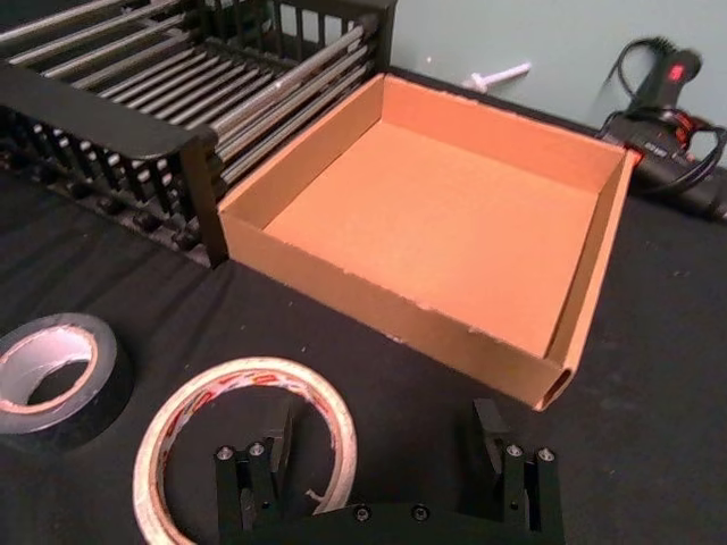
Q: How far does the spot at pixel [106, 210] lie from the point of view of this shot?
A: The spot at pixel [106, 210] sits about 28.6 cm away.
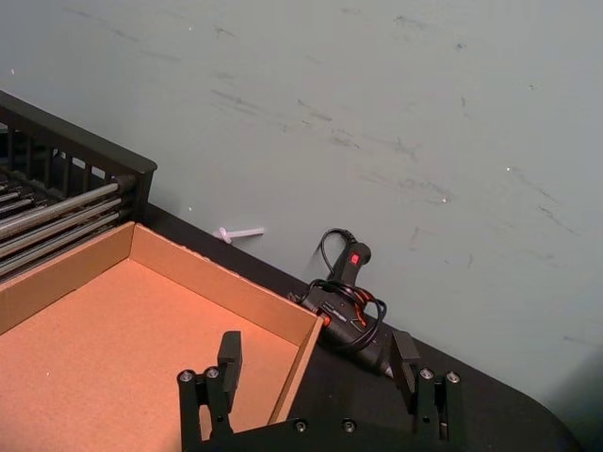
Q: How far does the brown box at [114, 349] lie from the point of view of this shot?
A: The brown box at [114, 349] sits about 27.1 cm away.
